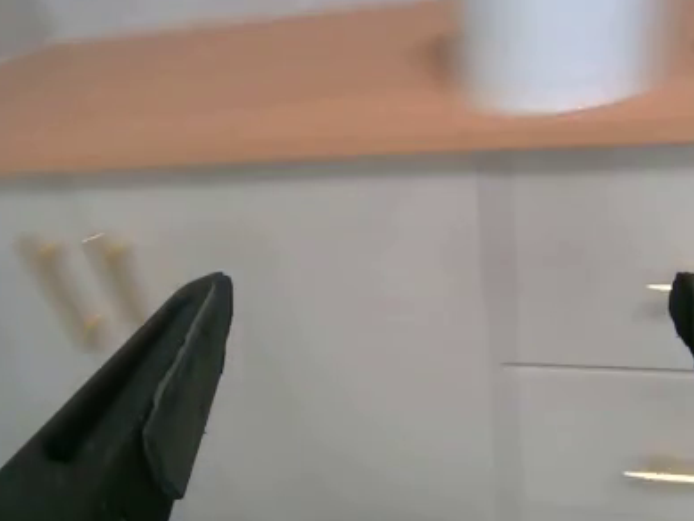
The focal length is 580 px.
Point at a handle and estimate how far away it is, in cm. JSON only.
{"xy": [41, 253], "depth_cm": 58.2}
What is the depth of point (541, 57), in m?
0.387
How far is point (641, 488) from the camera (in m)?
0.632
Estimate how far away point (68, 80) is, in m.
0.748
